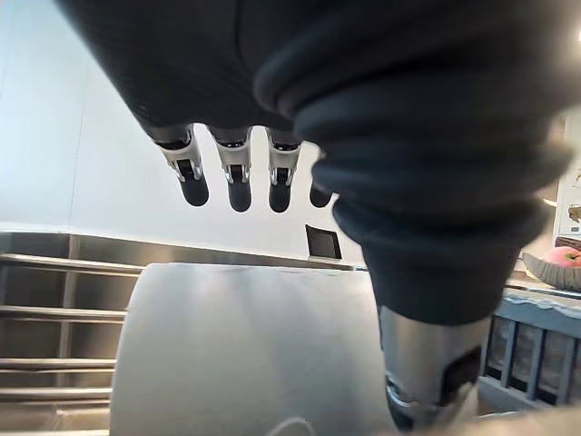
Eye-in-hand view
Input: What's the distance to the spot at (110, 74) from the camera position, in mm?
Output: 65 mm
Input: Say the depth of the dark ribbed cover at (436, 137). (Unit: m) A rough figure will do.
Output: 0.04 m
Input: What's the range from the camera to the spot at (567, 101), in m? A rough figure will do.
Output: 0.04 m
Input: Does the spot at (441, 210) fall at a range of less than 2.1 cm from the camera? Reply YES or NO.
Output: NO
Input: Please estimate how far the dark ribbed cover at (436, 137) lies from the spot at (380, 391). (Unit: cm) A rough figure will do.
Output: 8 cm
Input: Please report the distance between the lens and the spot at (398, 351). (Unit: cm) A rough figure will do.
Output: 7 cm
